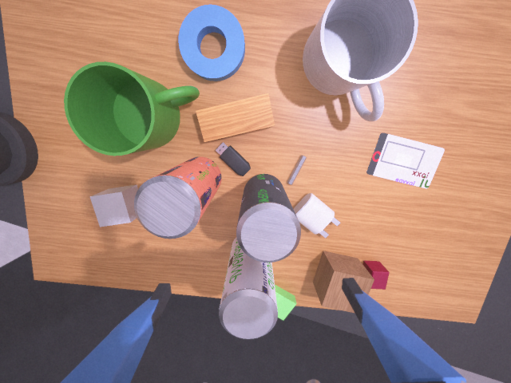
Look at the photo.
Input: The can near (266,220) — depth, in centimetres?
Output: Approx. 20 centimetres.
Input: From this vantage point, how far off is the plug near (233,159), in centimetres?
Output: Approx. 31 centimetres.
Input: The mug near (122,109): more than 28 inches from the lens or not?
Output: No.
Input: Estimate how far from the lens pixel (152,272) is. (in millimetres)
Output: Approx. 360 millimetres.
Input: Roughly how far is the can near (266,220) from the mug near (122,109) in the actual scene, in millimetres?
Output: Approx. 232 millimetres.
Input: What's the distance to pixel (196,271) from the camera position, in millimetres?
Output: Approx. 359 millimetres.
